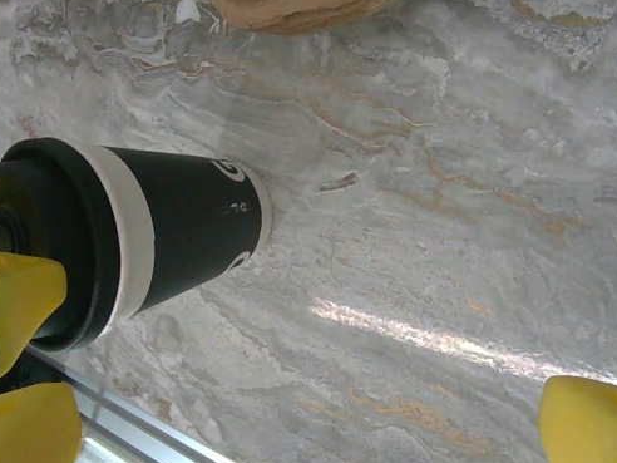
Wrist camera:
Estimate the distance that separates point (467, 0) and point (43, 448). Use cm. Answer in a sentence.
Answer:
That's roughly 21.3 cm.
Which of these two is further from the camera: point (371, 11), point (43, 448)? Answer in a sentence.
Answer:
I'd go with point (371, 11).
Which of these is closer to the viewer: point (580, 221) or point (146, 44)? Tell me briefly.
Answer:
Point (580, 221), I think.
Distance of point (467, 0) from the lens? Use cm. Answer in a sentence.
Answer:
It's about 20.4 cm away.
Between point (580, 221) and point (514, 167), what's the distance? Use cm. Tell me briefly.
Answer:
Looks like 3.3 cm.
